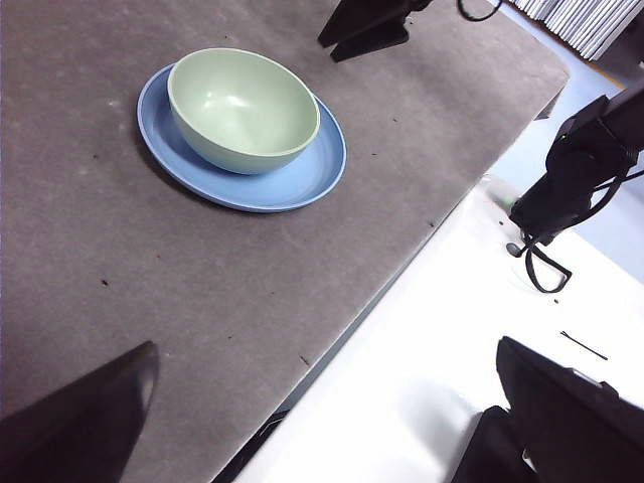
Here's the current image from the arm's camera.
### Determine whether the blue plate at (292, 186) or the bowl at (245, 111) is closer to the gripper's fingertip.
The blue plate, it's closer.

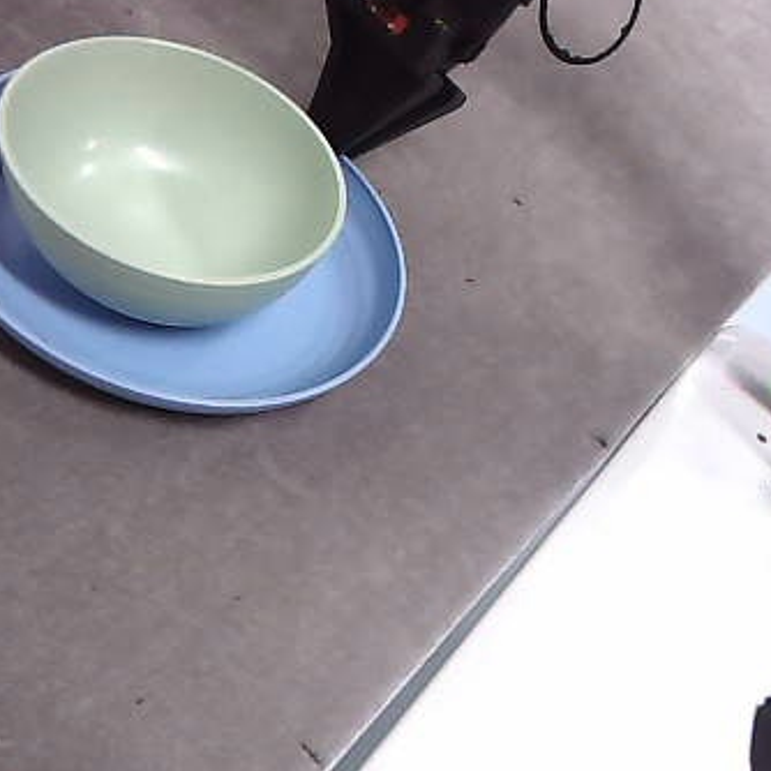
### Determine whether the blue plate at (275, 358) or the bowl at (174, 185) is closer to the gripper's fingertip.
The blue plate, it's closer.

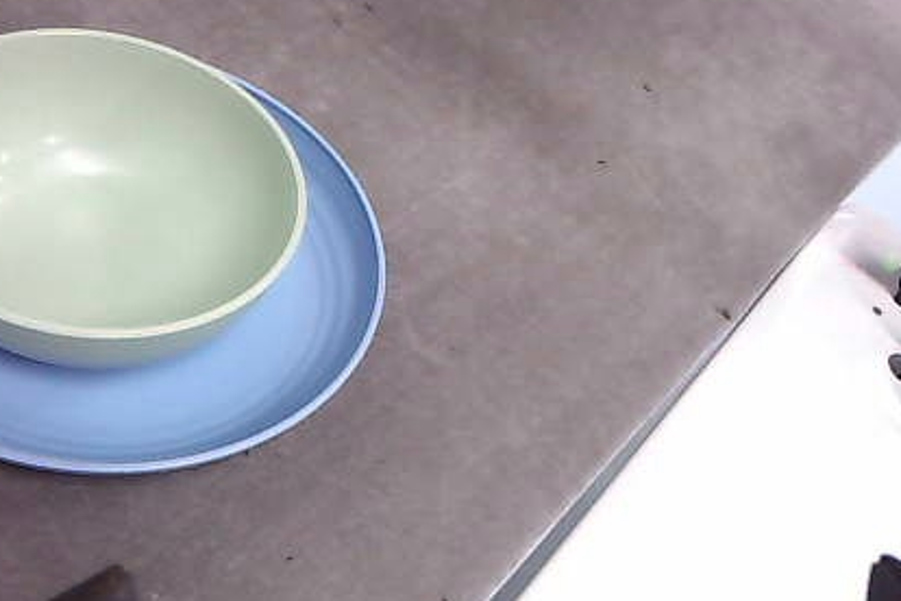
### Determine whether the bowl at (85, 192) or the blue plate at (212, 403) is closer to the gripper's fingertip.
The blue plate, it's closer.

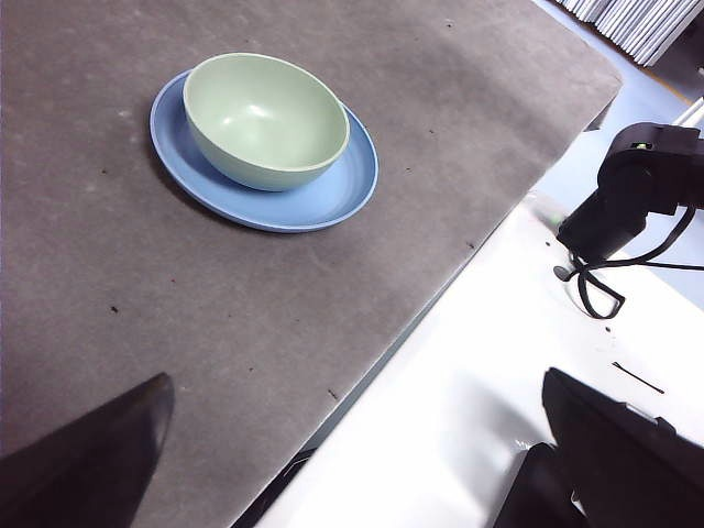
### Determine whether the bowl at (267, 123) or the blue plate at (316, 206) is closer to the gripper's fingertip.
The blue plate, it's closer.

